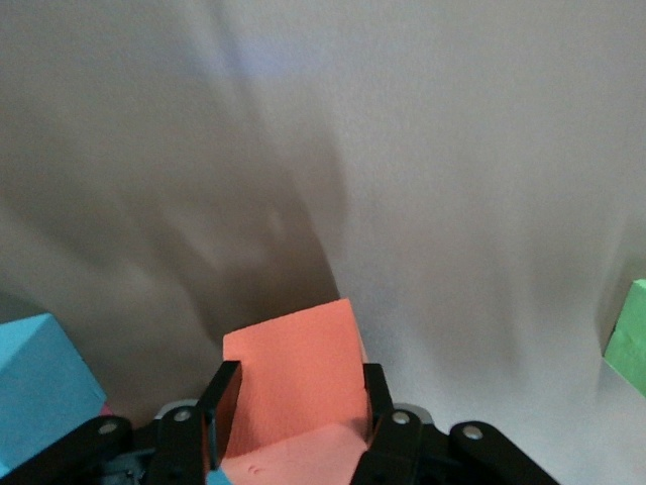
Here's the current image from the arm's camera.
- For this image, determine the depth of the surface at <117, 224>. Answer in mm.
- 170 mm
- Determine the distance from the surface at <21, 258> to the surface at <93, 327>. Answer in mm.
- 45 mm
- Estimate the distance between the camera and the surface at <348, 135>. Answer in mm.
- 166 mm
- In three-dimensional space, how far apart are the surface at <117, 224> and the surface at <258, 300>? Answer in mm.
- 73 mm
